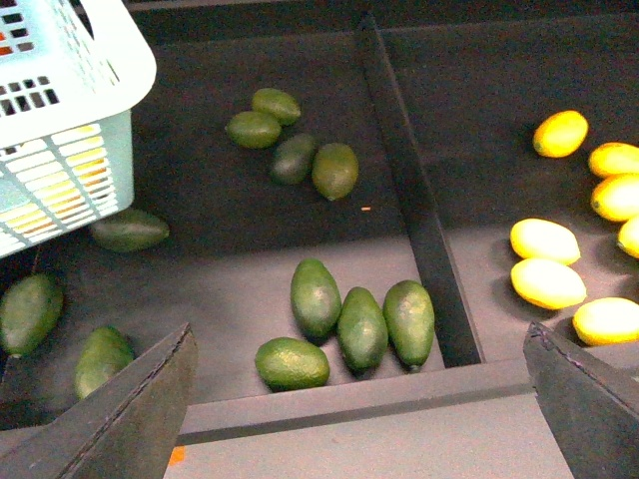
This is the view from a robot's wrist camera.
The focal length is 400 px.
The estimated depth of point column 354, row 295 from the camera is 44 cm.
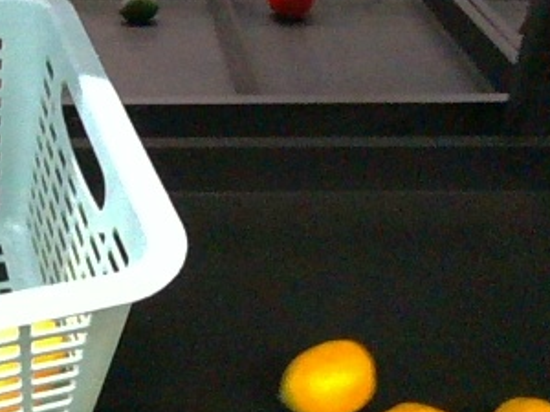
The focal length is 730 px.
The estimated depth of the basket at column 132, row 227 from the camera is 34 cm.
